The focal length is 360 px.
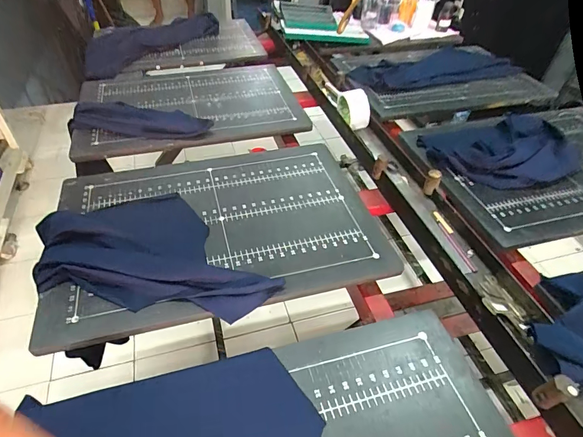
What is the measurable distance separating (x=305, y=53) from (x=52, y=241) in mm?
1074

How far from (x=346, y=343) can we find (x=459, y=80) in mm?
1028

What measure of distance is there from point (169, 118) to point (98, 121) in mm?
181

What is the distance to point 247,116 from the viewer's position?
1018mm

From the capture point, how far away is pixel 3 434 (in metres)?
0.328

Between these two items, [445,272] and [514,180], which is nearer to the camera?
[445,272]

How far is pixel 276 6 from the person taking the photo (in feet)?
4.103

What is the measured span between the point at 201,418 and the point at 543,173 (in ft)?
2.785

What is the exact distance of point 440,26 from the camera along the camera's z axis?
154.6cm

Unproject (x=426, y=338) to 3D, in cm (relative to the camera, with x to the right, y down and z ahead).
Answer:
(19.9, 17.9, 55.4)

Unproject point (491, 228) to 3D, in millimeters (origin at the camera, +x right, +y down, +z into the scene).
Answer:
(391, 19, 738)

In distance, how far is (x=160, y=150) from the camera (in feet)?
2.942

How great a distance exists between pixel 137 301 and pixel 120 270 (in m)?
0.061

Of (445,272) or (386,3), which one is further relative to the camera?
(386,3)

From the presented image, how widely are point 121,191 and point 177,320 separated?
34.4cm

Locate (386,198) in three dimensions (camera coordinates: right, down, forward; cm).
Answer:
(20.4, -4.4, 81.0)

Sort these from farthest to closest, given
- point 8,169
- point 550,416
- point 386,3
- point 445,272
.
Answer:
1. point 8,169
2. point 386,3
3. point 445,272
4. point 550,416

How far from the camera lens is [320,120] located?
2.657m

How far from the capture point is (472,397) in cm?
50.2

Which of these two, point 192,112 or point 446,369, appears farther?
point 192,112

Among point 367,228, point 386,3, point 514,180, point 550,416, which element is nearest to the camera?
point 550,416

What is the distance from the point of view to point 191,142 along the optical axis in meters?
0.914

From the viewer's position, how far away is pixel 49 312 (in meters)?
0.548
